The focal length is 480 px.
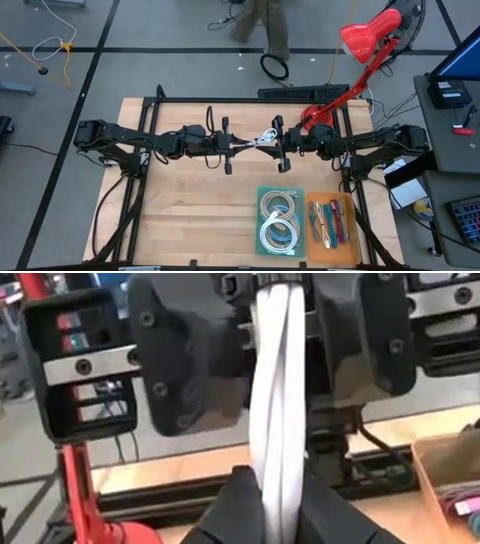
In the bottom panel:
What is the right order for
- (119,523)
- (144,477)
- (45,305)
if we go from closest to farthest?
(45,305), (119,523), (144,477)

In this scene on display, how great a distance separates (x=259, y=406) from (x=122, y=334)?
11.3 centimetres

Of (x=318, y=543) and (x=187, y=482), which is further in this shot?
(x=187, y=482)

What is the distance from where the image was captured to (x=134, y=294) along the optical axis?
0.163 metres

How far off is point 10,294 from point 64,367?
16.211 ft

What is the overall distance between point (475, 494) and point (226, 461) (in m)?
0.331

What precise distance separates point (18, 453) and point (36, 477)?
18.61 inches

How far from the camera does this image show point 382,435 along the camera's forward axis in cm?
66.2

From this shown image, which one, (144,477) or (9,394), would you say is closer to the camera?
(144,477)

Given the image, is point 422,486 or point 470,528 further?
point 422,486

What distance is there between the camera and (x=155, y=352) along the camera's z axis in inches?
6.44

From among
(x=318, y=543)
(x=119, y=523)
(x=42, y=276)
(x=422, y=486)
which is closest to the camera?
(x=318, y=543)

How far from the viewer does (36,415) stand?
382.6 centimetres

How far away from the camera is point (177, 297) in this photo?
0.536ft

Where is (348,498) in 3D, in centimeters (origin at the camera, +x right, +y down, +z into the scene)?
(12.8, 10.6, 57.7)

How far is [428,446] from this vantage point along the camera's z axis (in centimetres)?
54.5

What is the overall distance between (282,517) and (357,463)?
1.739 ft

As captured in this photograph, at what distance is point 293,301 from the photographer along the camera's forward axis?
97 mm

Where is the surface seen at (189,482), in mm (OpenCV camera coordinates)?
(-70, 101, 665)

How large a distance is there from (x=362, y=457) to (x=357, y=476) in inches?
1.44

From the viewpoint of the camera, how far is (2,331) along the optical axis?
4.519m

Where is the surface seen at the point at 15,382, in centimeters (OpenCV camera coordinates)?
(-214.2, -24.8, 450.4)

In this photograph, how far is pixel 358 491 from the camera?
1.883ft
